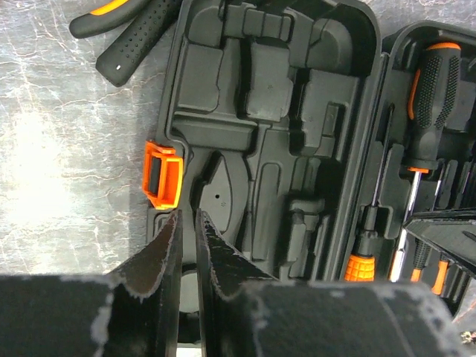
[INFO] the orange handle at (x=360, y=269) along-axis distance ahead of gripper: 2.8 centimetres
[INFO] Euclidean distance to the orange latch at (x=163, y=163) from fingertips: 5.3 centimetres
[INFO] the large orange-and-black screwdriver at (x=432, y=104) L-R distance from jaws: right 18.6 centimetres
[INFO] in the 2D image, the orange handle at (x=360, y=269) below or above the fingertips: below
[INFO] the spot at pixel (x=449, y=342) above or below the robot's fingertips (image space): below
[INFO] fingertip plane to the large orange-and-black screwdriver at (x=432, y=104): 11.9 centimetres
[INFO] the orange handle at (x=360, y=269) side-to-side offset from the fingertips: right 13.8 centimetres
